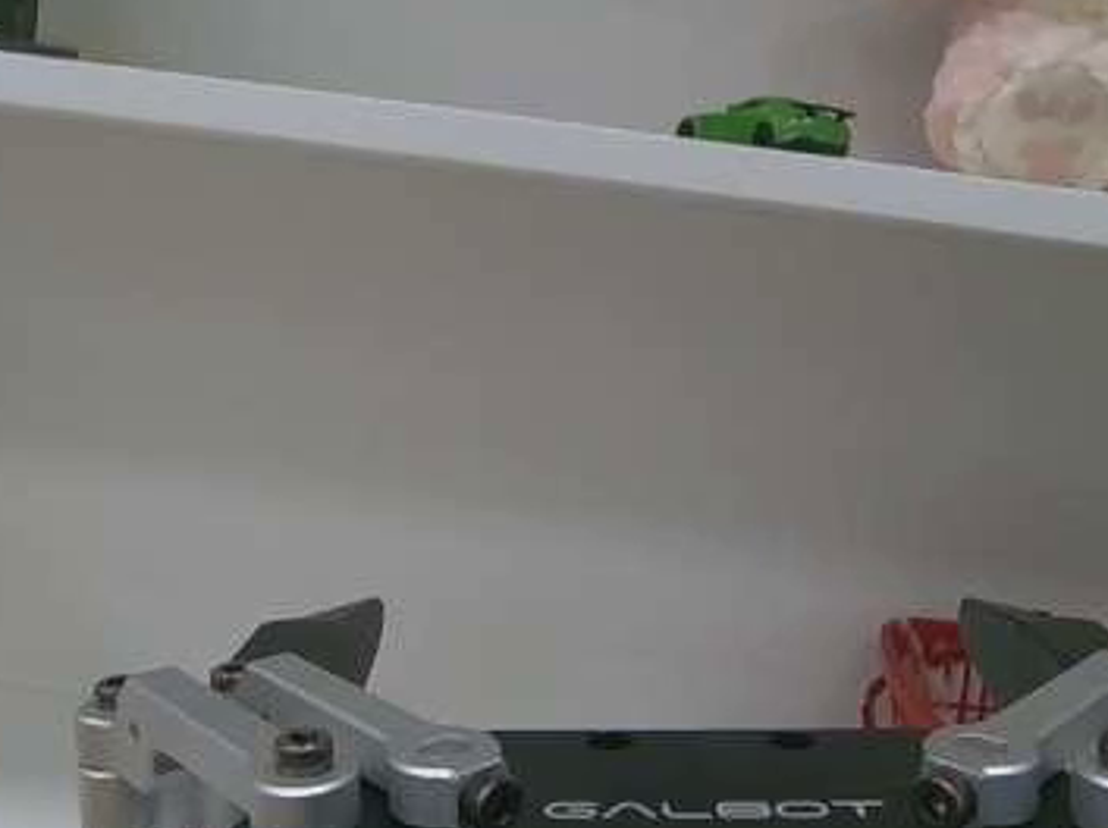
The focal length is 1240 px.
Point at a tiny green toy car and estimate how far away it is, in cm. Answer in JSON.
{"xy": [767, 127], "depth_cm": 48.3}
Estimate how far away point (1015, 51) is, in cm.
46.1
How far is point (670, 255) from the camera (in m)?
0.681
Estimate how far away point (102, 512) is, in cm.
70.2
